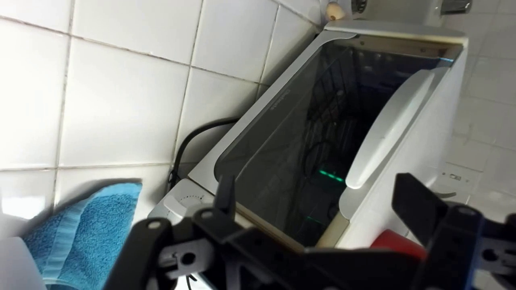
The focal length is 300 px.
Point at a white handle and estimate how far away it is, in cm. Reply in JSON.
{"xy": [393, 120], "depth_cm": 25.0}
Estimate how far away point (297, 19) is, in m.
0.403
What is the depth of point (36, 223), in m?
0.259
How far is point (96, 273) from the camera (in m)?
0.300
